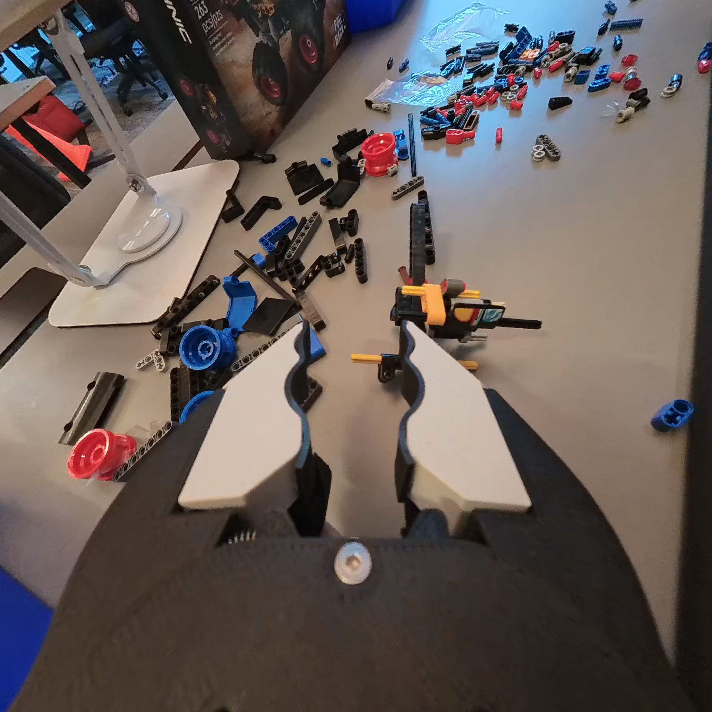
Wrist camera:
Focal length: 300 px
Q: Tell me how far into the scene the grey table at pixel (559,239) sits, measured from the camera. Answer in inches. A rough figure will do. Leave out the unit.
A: 8
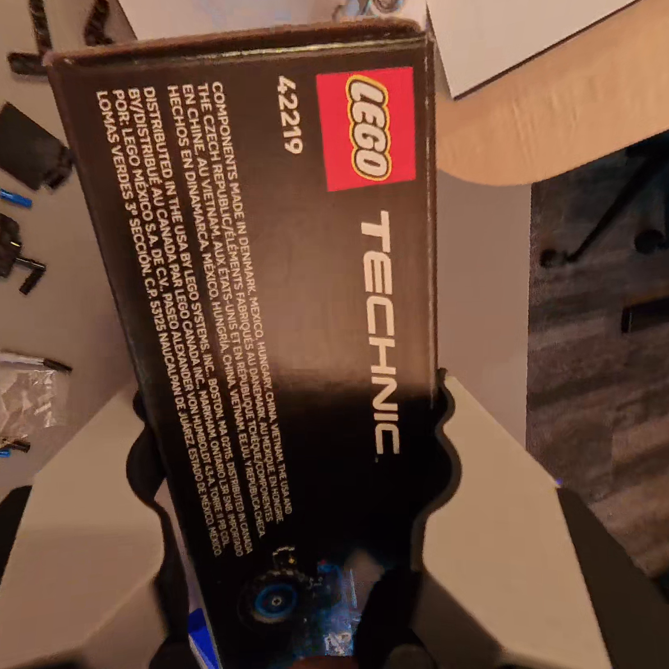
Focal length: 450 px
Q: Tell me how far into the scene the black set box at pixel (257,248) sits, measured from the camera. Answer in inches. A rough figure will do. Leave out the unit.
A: 4
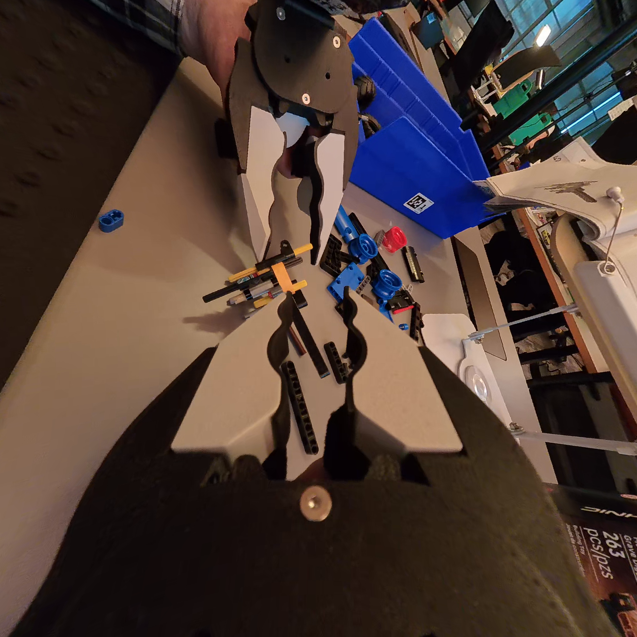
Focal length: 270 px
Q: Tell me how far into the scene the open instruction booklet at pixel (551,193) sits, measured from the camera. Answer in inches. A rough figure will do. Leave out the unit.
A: 12
